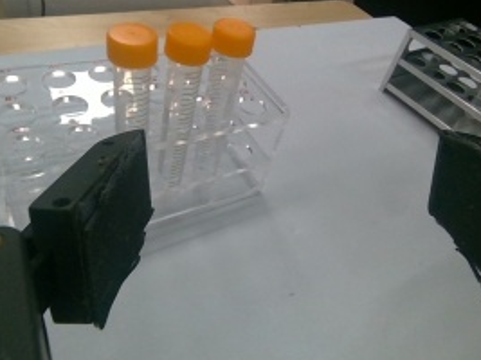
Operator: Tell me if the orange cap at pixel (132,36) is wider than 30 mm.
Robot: No.
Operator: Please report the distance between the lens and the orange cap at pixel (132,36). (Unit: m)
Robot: About 0.159 m.
